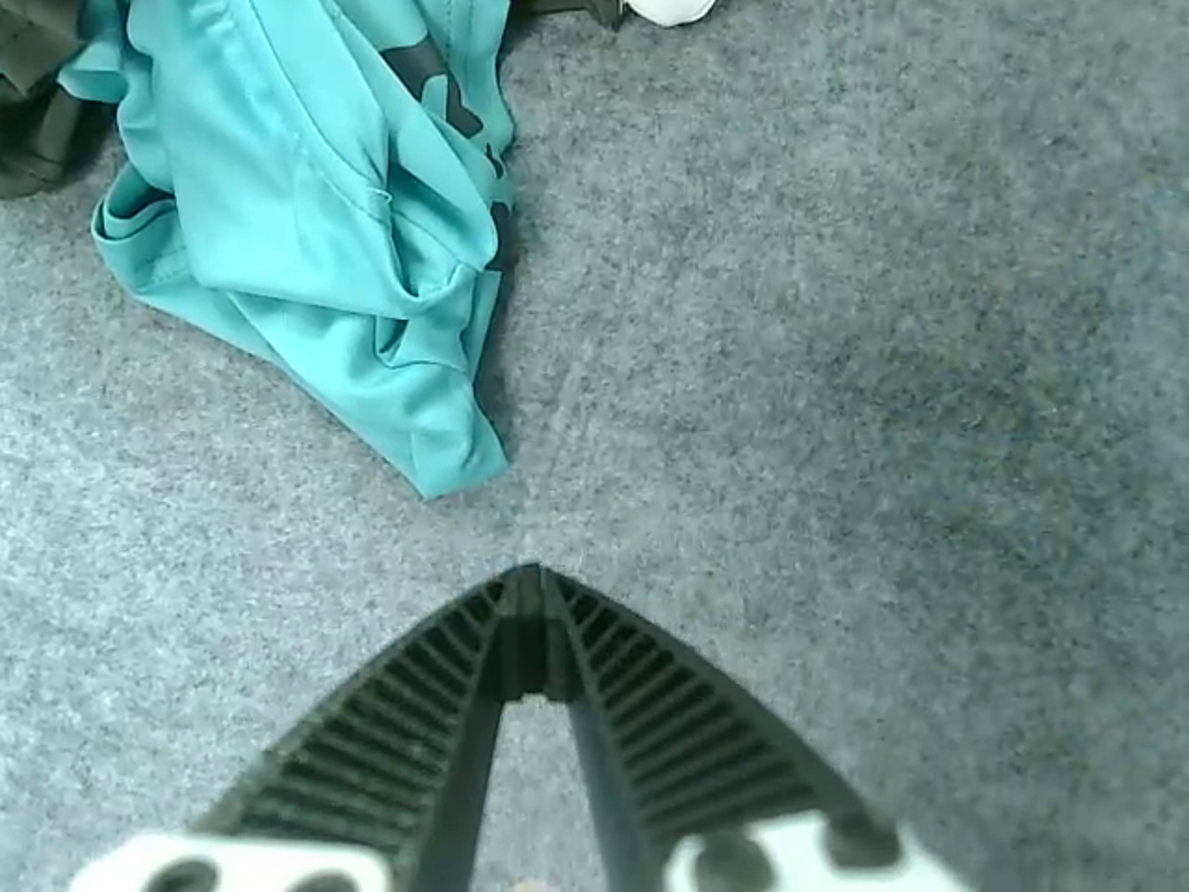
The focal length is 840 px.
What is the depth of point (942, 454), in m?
0.266
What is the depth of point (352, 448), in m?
0.273
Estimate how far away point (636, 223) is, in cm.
26.8
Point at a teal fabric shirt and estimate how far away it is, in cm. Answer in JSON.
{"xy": [307, 205], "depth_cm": 23.3}
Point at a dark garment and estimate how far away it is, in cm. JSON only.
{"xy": [51, 131], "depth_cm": 25.9}
